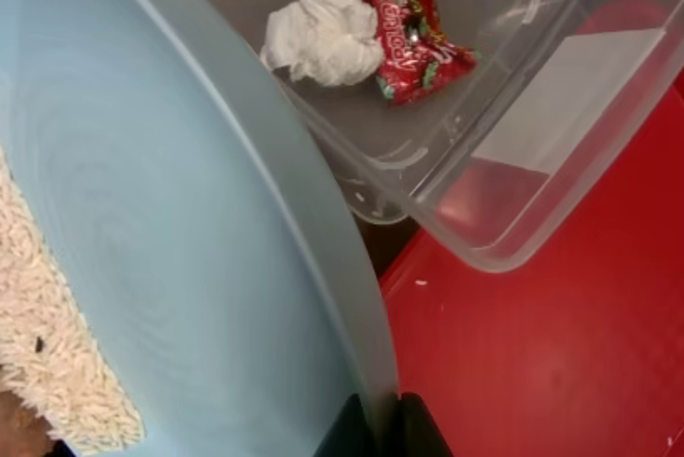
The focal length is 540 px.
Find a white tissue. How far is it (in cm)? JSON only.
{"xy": [323, 42], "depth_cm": 22.7}
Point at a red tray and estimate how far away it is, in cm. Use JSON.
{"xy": [582, 359], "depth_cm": 35.8}
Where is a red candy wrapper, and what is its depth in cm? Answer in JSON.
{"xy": [427, 61], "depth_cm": 26.2}
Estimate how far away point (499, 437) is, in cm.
34.5
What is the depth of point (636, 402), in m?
0.38
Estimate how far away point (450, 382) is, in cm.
32.4
